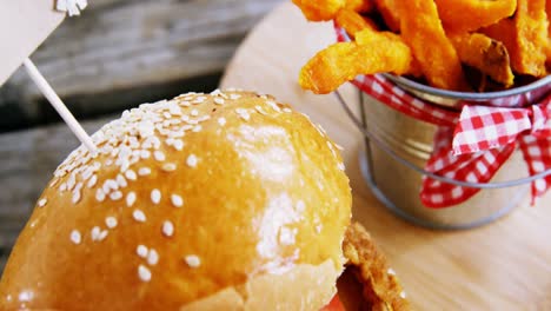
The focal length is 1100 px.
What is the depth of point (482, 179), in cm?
42.5
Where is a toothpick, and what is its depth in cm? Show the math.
Pixel: (59, 105)
Opposite edges: (25, 60), (94, 151)
Size in the image = √((94 - 25)² + (151 - 60)²) = 114 px
Physical size ≈ 3.7 cm
Depth = focal length · physical size / size in the image = 1100 · 3.7 / 114 = 35.7 cm
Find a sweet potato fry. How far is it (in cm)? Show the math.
Pixel: (356, 60)
Opposite edges: (299, 78), (406, 45)
Size in the image = √((406 - 299)² + (78 - 45)²) = 112 px
Physical size ≈ 3.8 cm
Depth = focal length · physical size / size in the image = 1100 · 3.8 / 112 = 37.3 cm
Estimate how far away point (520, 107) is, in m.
0.40
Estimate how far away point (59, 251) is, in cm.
35.5
